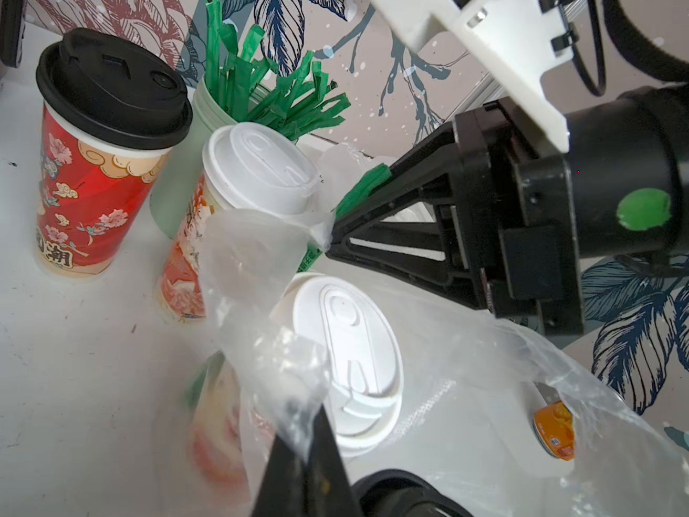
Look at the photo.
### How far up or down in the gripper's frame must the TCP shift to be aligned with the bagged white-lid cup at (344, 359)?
40 mm down.

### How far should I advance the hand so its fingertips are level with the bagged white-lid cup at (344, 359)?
54 mm.

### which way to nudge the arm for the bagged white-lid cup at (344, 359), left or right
Right.

